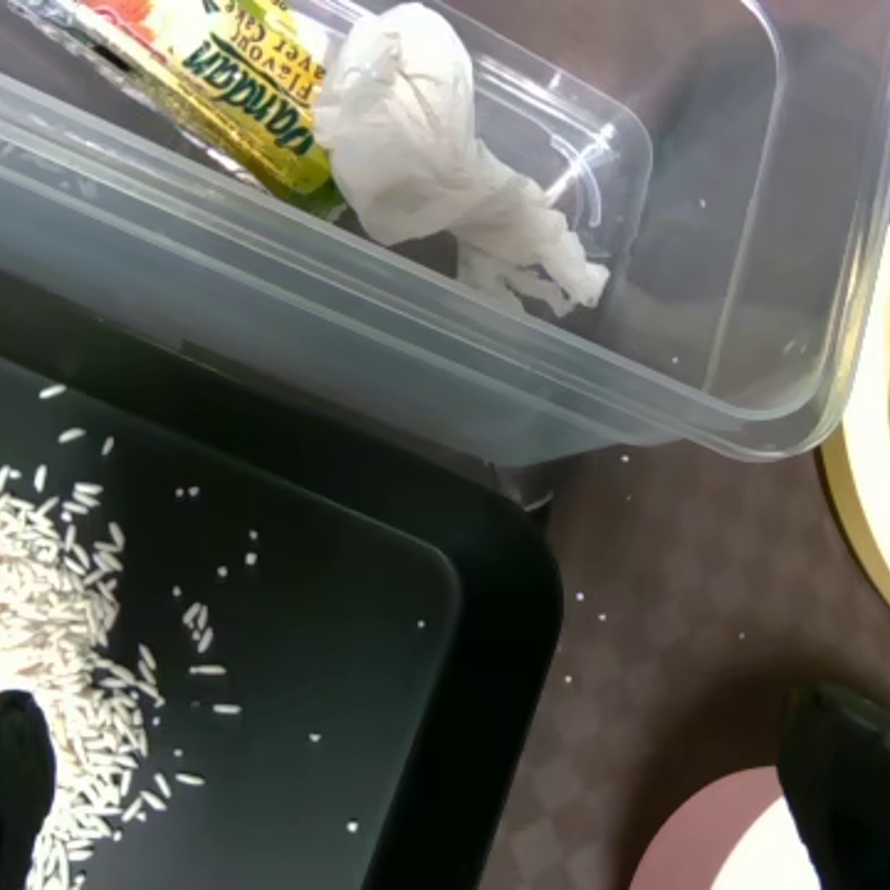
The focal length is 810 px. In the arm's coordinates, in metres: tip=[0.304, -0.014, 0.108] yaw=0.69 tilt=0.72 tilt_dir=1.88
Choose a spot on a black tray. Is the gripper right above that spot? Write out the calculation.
Black tray: at (394, 547)
Spot straight below the gripper: (261, 665)
Gap right in the image ≈ 0.034 m
Gap up in the image ≈ 0.030 m
Image right, in the arm's axes = (cos(yaw), sin(yaw)) = (cos(0.69), sin(0.69)) = (0.771, 0.637)
Image up, in the arm's axes = (-sin(yaw), cos(yaw)) = (-0.637, 0.771)
Move = gap right × image right + gap up × image up = 0.034 × (0.771, 0.637) + 0.030 × (-0.637, 0.771) = (0.007, 0.045) m
Target = tip + move = (0.304, -0.014) + (0.007, 0.045) = (0.311, 0.031) m
Length of the move = √(0.007² + 0.045²) = 0.046 m
Lined up (within 0.02 m)? 0.046 ≥ 0.02, so no
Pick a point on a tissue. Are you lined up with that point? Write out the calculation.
Tissue: at (421, 176)
Spot straight below the gripper: (261, 665)
Gap right in the image ≈ 0.025 m
Gap up in the image ≈ 0.113 m
Image right, in the arm's axes = (cos(yaw), sin(yaw)) = (cos(0.69), sin(0.69)) = (0.771, 0.637)
Image up, in the arm's axes = (-sin(yaw), cos(yaw)) = (-0.637, 0.771)
Move = gap right × image right + gap up × image up = 0.025 × (0.771, 0.637) + 0.113 × (-0.637, 0.771) = (-0.053, 0.103) m
Target = tip + move = (0.304, -0.014) + (-0.053, 0.103) = (0.251, 0.089) m
Length of the move = √((-0.053)² + 0.103²) = 0.116 m
Lined up (within 0.02 m)? 0.116 ≥ 0.02, so no
